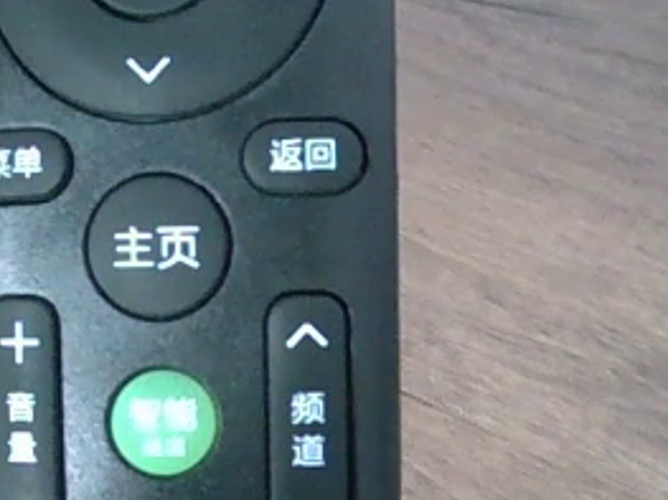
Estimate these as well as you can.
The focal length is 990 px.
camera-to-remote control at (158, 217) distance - 80 mm.
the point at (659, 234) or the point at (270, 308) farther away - The point at (659, 234).
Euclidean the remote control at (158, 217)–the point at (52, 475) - 23 mm.
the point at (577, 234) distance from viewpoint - 296 mm.
